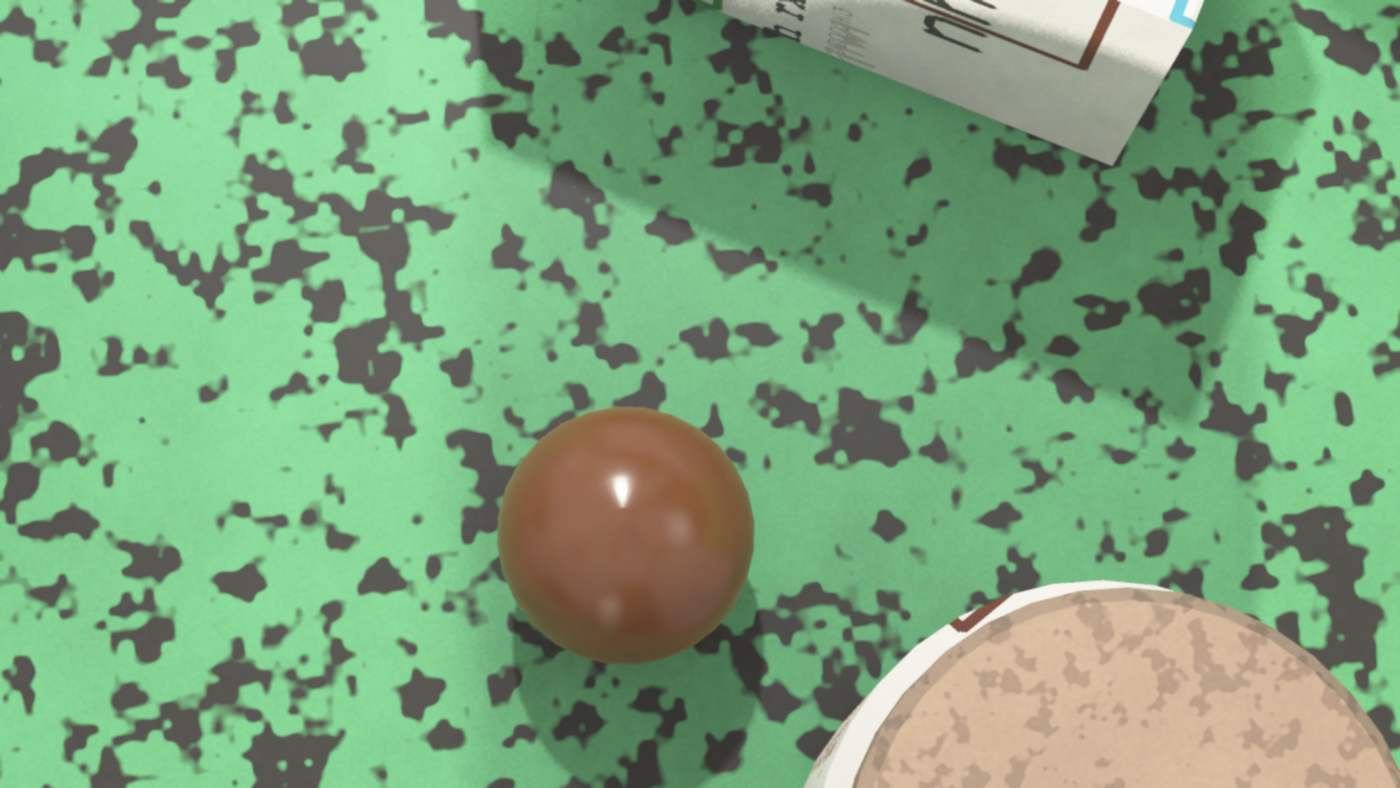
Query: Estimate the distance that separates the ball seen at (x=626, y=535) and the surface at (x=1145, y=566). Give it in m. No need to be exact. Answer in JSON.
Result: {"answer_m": 0.10}
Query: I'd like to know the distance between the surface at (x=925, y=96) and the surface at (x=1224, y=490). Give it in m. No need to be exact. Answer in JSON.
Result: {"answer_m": 0.09}
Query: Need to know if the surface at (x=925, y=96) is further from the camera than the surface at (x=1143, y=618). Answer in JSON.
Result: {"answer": true}
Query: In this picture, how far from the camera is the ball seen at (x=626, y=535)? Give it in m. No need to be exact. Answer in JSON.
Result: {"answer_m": 0.37}
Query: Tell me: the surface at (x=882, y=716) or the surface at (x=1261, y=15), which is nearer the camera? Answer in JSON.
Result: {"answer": "surface at (x=882, y=716)"}
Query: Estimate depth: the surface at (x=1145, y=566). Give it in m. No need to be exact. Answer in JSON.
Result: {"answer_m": 0.41}
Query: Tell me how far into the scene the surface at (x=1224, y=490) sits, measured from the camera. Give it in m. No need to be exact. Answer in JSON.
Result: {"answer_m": 0.42}
